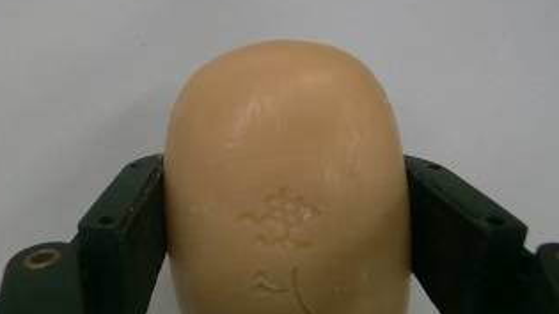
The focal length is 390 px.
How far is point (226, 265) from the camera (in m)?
0.077
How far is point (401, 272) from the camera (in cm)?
8.3
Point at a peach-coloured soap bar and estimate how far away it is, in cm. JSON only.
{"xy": [288, 208], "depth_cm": 7.6}
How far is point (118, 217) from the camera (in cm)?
7.0
